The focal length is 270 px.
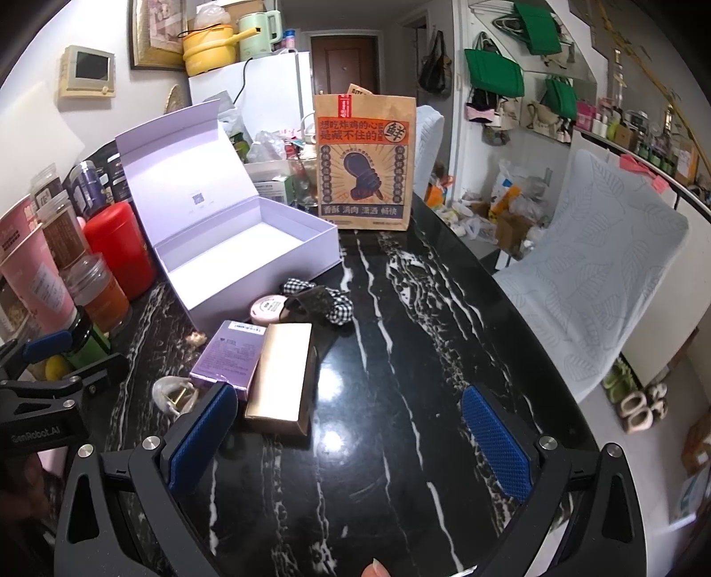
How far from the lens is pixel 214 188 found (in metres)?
0.430

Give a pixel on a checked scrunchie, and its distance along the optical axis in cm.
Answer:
[326, 299], 28.7 cm

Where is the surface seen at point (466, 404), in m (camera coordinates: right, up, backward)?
(0.050, -0.044, -0.104)

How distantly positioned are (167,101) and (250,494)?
2.784ft

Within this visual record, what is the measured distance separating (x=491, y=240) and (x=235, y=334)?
197.9 cm

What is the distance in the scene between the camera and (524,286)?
0.724 metres

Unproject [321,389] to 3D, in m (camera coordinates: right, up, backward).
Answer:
(-0.027, -0.082, -0.252)

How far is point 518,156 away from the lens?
5.682 feet

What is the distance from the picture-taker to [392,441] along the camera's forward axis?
0.209 metres

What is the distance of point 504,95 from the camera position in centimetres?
127.9

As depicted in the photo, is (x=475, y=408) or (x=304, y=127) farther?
(x=304, y=127)

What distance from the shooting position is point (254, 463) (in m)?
0.196

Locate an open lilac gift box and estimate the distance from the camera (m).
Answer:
(248, 262), 0.410 m

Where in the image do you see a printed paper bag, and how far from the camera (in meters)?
(366,161), 0.386 meters

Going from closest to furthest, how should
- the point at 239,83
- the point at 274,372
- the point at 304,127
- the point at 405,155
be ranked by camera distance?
1. the point at 274,372
2. the point at 405,155
3. the point at 239,83
4. the point at 304,127

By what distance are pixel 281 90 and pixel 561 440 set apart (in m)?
1.287

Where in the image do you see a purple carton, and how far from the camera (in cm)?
(233,356), 22.3 cm

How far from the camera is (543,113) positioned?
1430mm

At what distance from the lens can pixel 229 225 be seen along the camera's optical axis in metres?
0.459

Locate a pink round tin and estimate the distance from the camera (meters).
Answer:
(266, 309), 0.298 meters

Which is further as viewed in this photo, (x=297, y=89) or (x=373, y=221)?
(x=297, y=89)

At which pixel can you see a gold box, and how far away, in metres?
(284, 377), 0.219 metres

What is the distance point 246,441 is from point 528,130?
2.612m
